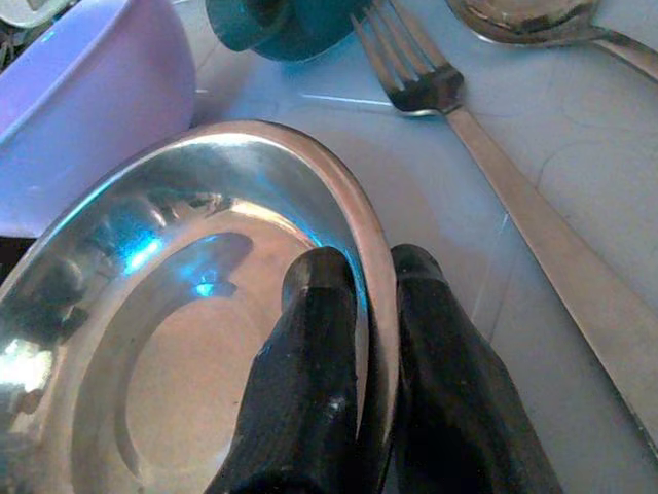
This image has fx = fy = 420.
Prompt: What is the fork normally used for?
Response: It is normally used for picking up and eating food.

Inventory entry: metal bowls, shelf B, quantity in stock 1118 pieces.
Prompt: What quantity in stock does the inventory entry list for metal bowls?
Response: The entry lists 1118 pieces in stock.

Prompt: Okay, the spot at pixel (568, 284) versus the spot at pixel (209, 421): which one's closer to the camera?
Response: The spot at pixel (568, 284)

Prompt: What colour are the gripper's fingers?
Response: Black

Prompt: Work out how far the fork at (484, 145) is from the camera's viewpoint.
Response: Roughly 0.11m

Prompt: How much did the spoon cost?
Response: Can't tell from the photo.

